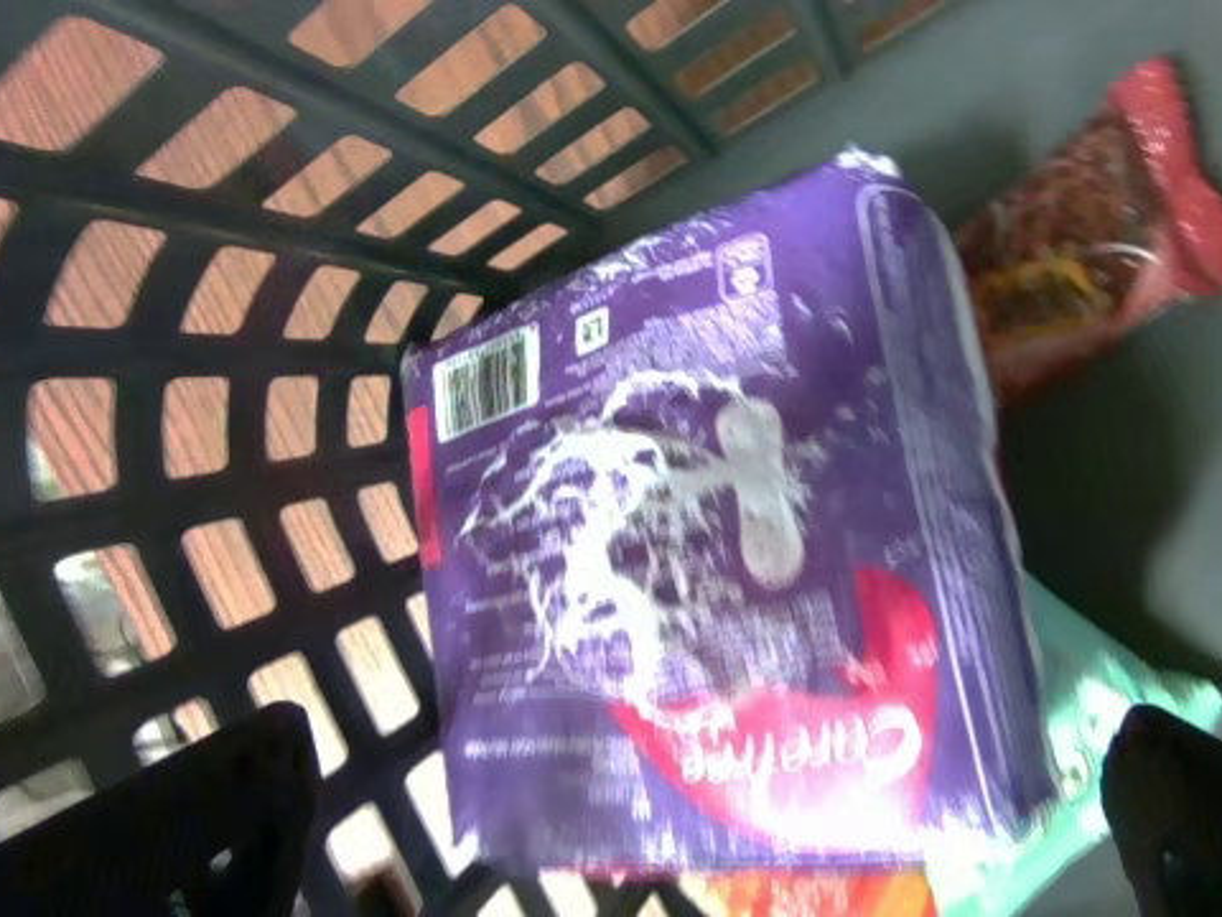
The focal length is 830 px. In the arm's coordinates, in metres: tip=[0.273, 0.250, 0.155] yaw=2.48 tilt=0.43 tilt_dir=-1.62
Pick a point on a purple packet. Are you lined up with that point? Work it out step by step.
Purple packet: pixel (737, 658)
Where the gripper would land: (769, 630)
Error right in the picture: about -0.006 m
Error up in the picture: about -0.006 m
Picture right, in the arm's axes = (cos(yaw), sin(yaw)) = (cos(2.48), sin(2.48)) = (-0.789, 0.614)
Picture up, in the arm's axes = (-sin(yaw), cos(yaw)) = (-0.614, -0.789)
Move = error right * picture right + error up * picture up = -0.006 * (-0.789, 0.614) + (-0.006) * (-0.614, -0.789) = (0.008, 0.001) m
New position = tip + move = (0.273, 0.250) + (0.008, 0.001) = (0.281, 0.251) m
Length of the move = sqrt(0.008^2 + 0.001^2) = 0.008 m
Lined up (within 0.02 m)? 0.008 < 0.02, so yes
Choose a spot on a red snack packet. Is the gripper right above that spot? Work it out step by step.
Red snack packet: pixel (1116, 240)
Where the gripper would land: (769, 630)
Error right in the picture: about 0.064 m
Error up in the picture: about 0.074 m
Picture right, in the arm's axes = (cos(yaw), sin(yaw)) = (cos(2.48), sin(2.48)) = (-0.789, 0.614)
Picture up, in the arm's axes = (-sin(yaw), cos(yaw)) = (-0.614, -0.789)
Move = error right * picture right + error up * picture up = 0.064 * (-0.789, 0.614) + 0.074 * (-0.614, -0.789) = (-0.096, -0.019) m
New position = tip + move = (0.273, 0.250) + (-0.096, -0.019) = (0.177, 0.231) m
Length of the move = sqrt((-0.096)^2 + (-0.019)^2) = 0.098 m
Lined up (within 0.02 m)? 0.098 >= 0.02, so no
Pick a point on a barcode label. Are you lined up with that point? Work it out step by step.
Barcode label: pixel (487, 378)
Where the gripper would land: (769, 630)
Error right in the picture: about -0.069 m
Error up in the picture: about 0.041 m
Picture right, in the arm's axes = (cos(yaw), sin(yaw)) = (cos(2.48), sin(2.48)) = (-0.789, 0.614)
Picture up, in the arm's axes = (-sin(yaw), cos(yaw)) = (-0.614, -0.789)
Move = error right * picture right + error up * picture up = -0.069 * (-0.789, 0.614) + 0.041 * (-0.614, -0.789) = (0.029, -0.075) m
New position = tip + move = (0.273, 0.250) + (0.029, -0.075) = (0.302, 0.175) m
Length of the move = sqrt(0.029^2 + (-0.075)^2) = 0.080 m
Lined up (within 0.02 m)? 0.080 >= 0.02, so no
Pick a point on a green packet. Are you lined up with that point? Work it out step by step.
Green packet: pixel (1098, 678)
Where the gripper would land: (769, 630)
Error right in the picture: about 0.064 m
Error up in the picture: about -0.022 m
Picture right, in the arm's axes = (cos(yaw), sin(yaw)) = (cos(2.48), sin(2.48)) = (-0.789, 0.614)
Picture up, in the arm's axes = (-sin(yaw), cos(yaw)) = (-0.614, -0.789)
Move = error right * picture right + error up * picture up = 0.064 * (-0.789, 0.614) + (-0.022) * (-0.614, -0.789) = (-0.037, 0.057) m
New position = tip + move = (0.273, 0.250) + (-0.037, 0.057) = (0.236, 0.307) m
Length of the move = sqrt((-0.037)^2 + 0.057^2) = 0.068 m
Lined up (within 0.02 m)? 0.068 >= 0.02, so no
